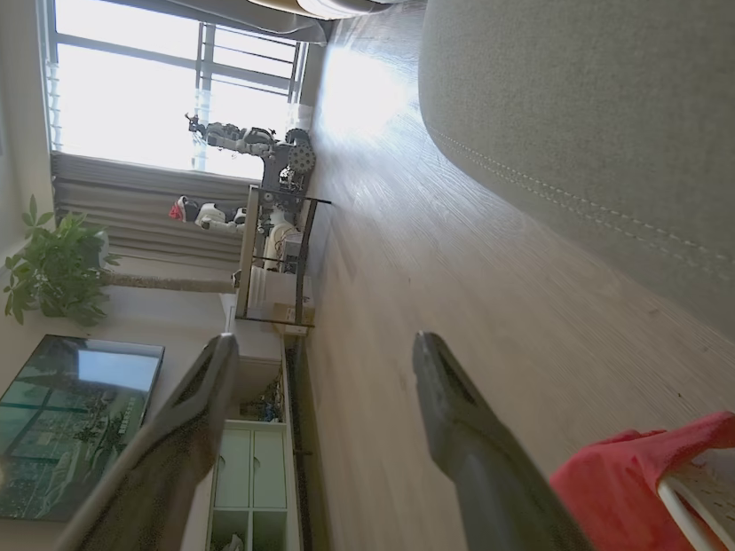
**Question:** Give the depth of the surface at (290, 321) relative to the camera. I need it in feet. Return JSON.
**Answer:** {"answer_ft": 8.3}

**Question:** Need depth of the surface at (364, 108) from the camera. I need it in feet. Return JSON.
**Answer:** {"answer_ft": 6.5}

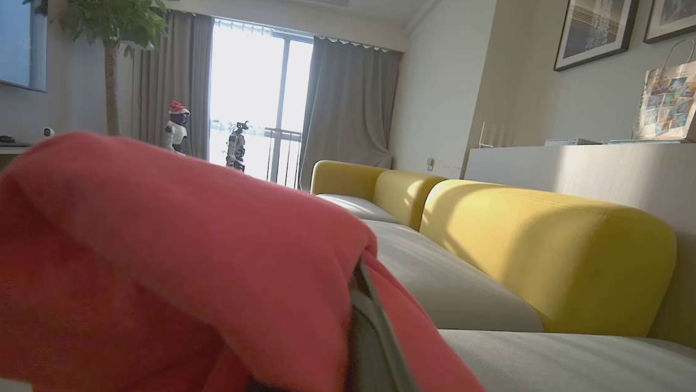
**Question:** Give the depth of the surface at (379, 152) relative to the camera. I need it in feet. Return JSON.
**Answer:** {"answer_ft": 13.0}

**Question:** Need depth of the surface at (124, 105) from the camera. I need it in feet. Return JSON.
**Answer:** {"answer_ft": 10.1}

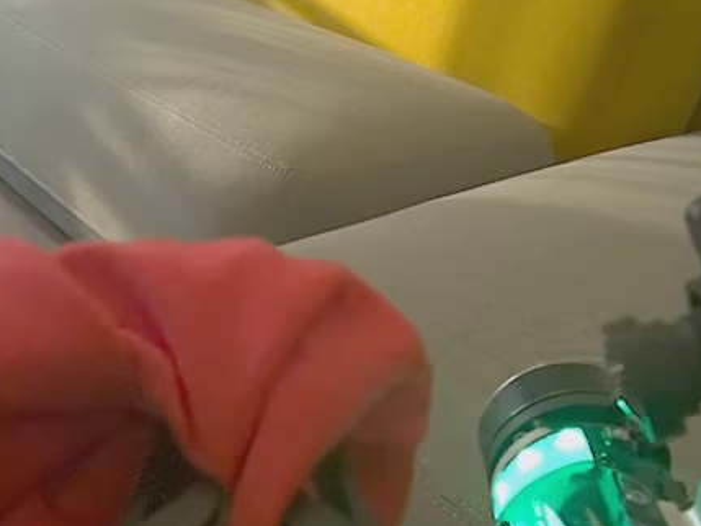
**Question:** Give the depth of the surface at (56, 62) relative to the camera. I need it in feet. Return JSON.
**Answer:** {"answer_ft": 3.8}

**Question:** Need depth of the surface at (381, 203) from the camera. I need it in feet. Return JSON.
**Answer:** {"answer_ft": 3.1}

